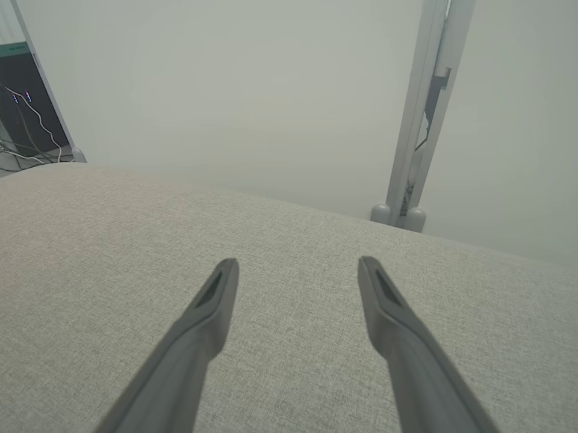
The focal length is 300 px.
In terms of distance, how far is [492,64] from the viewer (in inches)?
17.97

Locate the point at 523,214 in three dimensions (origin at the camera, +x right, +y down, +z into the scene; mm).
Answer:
(432, -4, 536)

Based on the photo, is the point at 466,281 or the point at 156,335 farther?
the point at 466,281

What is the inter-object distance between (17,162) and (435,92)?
194.8cm

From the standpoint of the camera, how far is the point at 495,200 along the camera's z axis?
0.547 meters

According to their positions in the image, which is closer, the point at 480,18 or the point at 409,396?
the point at 409,396

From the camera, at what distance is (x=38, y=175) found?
1.628 feet

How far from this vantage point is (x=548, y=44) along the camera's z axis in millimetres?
416

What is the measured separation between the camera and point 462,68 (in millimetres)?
477

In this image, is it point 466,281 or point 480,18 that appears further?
point 480,18

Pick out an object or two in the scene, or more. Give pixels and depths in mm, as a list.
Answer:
- grey post [421,113]: 530 mm

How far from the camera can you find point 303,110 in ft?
1.993

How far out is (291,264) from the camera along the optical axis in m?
0.277

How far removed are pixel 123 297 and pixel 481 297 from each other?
11.83 inches

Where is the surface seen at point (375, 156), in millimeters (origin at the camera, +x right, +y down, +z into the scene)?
(169, -118, 595)

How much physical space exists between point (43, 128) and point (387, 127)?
1894mm

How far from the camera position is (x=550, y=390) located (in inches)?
6.81

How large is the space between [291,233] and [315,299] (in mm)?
103
